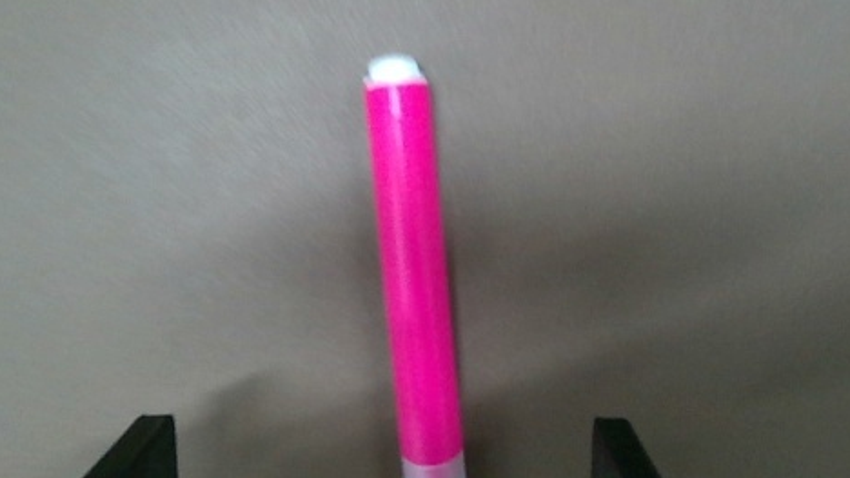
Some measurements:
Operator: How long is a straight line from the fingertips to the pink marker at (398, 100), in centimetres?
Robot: 7.8
